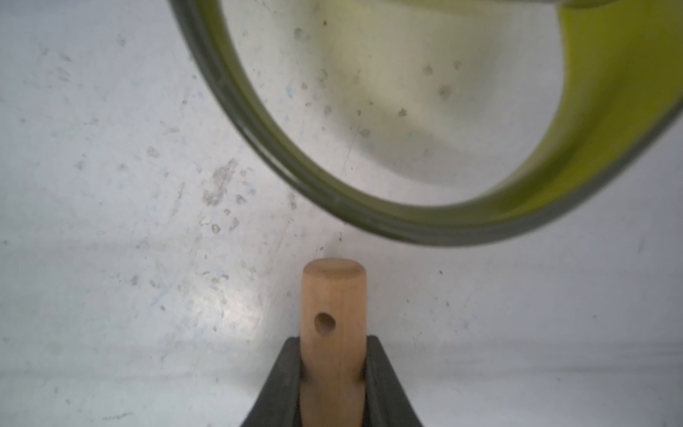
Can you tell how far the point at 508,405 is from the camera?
10.4 centimetres
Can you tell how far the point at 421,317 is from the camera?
10.1 centimetres
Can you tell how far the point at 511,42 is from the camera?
9.4 centimetres
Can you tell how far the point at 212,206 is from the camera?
9.7 centimetres
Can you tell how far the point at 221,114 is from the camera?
9.5 centimetres
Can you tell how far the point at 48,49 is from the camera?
9.2 centimetres
